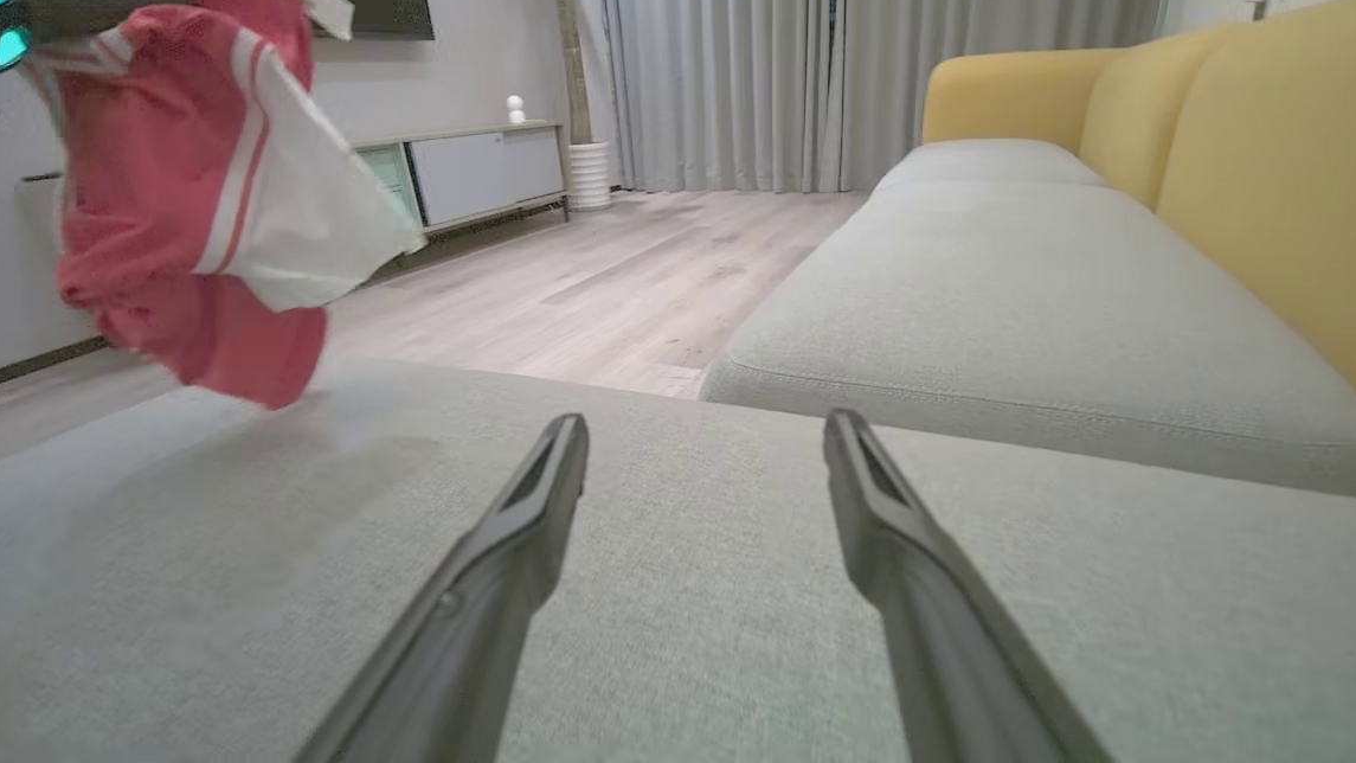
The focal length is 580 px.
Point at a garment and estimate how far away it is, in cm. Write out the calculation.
Location: (236, 219)
Opposite edges: (128, 19), (299, 394)
Apparent span = √((299 - 128)² + (394 - 19)²) = 412 px
Actual span ≈ 21.9 cm
Distance = focal length · actual span / apparent span = 580 · 21.9 / 412 = 30.8 cm
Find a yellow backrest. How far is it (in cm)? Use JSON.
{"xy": [1309, 178], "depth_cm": 62.3}
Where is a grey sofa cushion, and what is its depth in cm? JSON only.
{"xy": [1004, 314], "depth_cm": 54.6}
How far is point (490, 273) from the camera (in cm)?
227.5
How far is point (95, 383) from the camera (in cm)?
149.3
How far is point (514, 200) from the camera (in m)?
2.763
